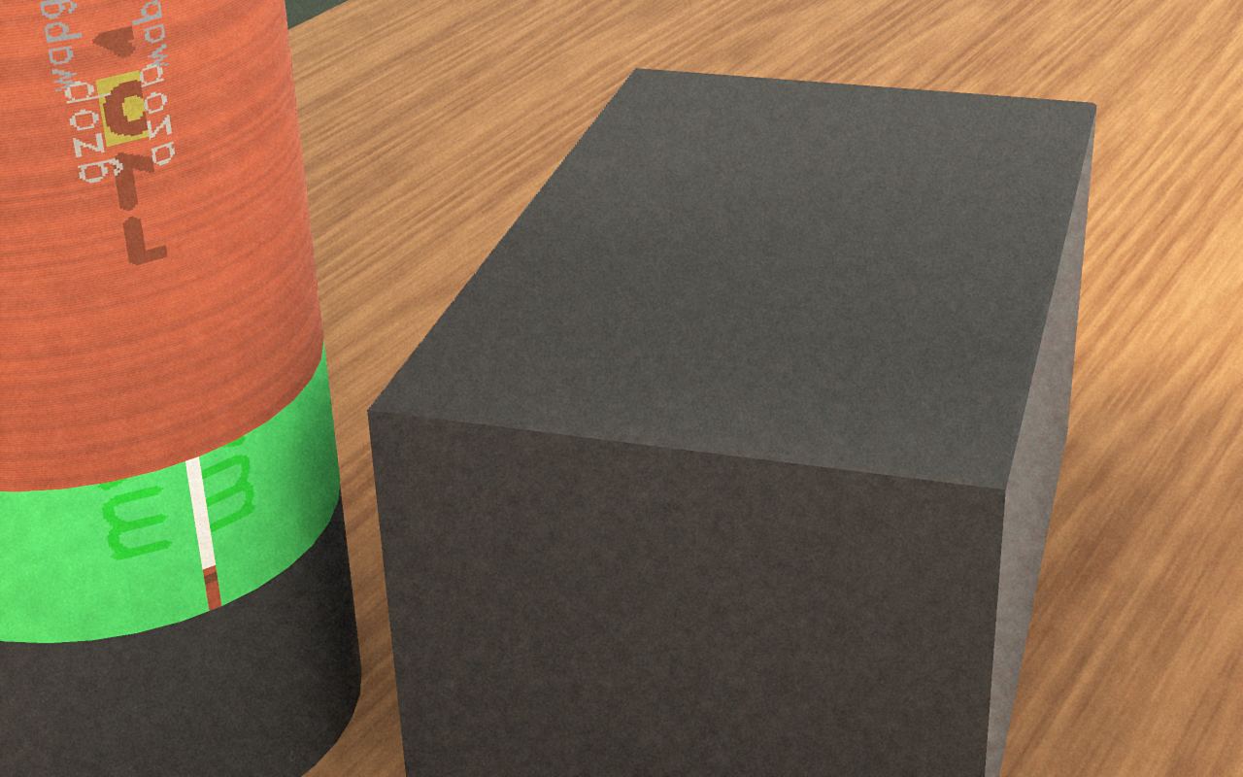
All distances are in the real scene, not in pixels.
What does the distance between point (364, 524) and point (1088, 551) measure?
14.0cm

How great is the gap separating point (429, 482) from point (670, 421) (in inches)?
1.48

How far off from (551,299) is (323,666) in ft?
0.236

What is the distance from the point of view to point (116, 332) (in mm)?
283

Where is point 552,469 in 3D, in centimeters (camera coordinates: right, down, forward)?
(-1.0, 1.2, 29.1)

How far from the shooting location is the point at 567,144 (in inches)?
22.35

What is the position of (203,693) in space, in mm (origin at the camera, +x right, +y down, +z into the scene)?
(-65, 47, 316)

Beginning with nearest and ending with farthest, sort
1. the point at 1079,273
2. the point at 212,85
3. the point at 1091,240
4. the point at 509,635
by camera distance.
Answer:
1. the point at 212,85
2. the point at 509,635
3. the point at 1079,273
4. the point at 1091,240

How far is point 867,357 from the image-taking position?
30.3 centimetres

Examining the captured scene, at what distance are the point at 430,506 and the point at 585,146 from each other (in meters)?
0.100

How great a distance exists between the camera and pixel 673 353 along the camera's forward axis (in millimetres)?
306

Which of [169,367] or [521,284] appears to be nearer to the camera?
[169,367]

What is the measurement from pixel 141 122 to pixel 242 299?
33 mm

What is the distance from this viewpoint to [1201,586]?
376mm

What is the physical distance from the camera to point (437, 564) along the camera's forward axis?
12.04 inches

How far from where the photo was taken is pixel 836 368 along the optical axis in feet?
0.985

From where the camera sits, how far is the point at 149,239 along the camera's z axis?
0.279 m

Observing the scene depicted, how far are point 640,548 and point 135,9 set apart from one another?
102mm

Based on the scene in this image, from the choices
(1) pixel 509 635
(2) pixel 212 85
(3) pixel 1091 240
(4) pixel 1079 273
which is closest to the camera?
(2) pixel 212 85

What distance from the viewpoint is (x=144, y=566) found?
0.301 m

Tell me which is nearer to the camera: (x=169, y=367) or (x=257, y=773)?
(x=169, y=367)

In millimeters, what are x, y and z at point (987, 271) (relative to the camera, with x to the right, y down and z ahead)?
(58, -19, 327)
